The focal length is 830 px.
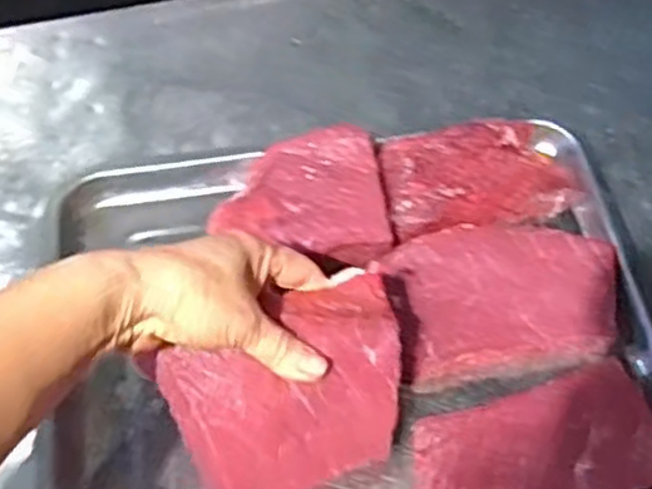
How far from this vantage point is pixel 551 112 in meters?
0.658

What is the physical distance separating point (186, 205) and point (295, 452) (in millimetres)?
242

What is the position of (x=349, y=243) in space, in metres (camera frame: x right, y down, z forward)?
(0.016, 0.000, 0.550)

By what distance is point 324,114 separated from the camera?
0.659 m

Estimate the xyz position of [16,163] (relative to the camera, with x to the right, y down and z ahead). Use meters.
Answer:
(-0.229, -0.060, 0.638)

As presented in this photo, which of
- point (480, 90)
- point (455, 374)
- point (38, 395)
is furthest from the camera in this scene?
point (480, 90)

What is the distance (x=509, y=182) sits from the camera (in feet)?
1.879

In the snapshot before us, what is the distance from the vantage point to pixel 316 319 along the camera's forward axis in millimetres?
455

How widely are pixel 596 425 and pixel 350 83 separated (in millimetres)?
335

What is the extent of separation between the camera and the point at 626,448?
480mm

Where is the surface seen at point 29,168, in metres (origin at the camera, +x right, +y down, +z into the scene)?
(-0.218, -0.056, 0.633)

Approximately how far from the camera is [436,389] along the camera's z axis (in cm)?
53.0

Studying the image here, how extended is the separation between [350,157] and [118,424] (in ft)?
0.760

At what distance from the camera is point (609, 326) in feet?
1.714

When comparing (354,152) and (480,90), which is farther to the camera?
(480,90)

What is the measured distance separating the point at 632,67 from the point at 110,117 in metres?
0.424

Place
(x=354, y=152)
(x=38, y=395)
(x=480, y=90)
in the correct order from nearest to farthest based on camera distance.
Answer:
(x=38, y=395)
(x=354, y=152)
(x=480, y=90)

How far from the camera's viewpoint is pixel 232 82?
0.677m

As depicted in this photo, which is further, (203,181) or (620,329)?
(203,181)

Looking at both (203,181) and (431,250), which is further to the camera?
(203,181)

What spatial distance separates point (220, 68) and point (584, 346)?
36.5 centimetres

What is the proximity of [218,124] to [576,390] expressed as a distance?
1.107 feet

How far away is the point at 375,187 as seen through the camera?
570 millimetres
